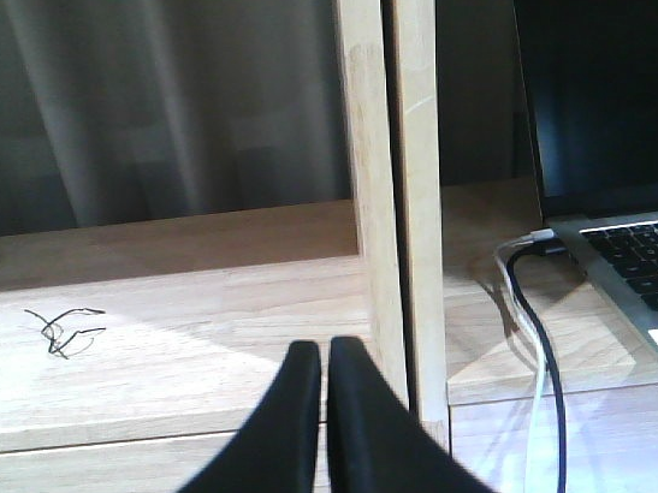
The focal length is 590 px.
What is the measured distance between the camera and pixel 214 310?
0.458 m

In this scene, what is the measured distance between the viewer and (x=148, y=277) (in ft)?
1.704

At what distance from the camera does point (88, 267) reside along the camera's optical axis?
55.0 cm

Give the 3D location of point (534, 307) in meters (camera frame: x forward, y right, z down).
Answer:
(0.421, 0.143, 0.042)

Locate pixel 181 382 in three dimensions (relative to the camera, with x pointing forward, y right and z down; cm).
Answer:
(38.6, -9.5, 8.8)

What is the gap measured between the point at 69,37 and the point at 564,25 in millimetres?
474

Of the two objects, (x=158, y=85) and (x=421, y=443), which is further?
(x=158, y=85)

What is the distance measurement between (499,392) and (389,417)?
301 millimetres

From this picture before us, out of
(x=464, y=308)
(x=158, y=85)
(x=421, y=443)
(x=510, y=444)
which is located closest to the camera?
(x=421, y=443)

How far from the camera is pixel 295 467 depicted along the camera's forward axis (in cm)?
7.5

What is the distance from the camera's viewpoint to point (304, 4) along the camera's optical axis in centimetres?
61.0

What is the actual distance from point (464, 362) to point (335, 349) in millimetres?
281

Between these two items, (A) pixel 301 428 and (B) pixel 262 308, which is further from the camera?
(B) pixel 262 308

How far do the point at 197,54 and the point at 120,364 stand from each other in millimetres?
357

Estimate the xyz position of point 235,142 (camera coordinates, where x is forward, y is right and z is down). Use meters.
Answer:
(0.672, -0.107, -0.118)

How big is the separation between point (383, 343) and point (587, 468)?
17.5 cm

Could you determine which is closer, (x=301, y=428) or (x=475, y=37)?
(x=301, y=428)

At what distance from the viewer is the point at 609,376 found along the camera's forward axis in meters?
0.364

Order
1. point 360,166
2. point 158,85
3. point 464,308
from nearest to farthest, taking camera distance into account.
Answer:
point 360,166 → point 464,308 → point 158,85

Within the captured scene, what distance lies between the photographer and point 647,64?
49.2cm

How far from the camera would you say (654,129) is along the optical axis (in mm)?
498

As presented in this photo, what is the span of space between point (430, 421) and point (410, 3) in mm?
245

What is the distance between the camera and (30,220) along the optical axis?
0.698 meters
